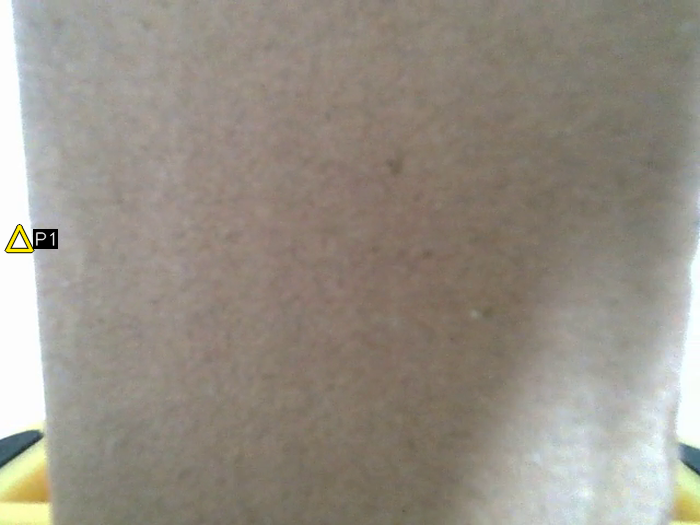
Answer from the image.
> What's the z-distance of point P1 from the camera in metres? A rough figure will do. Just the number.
0.26
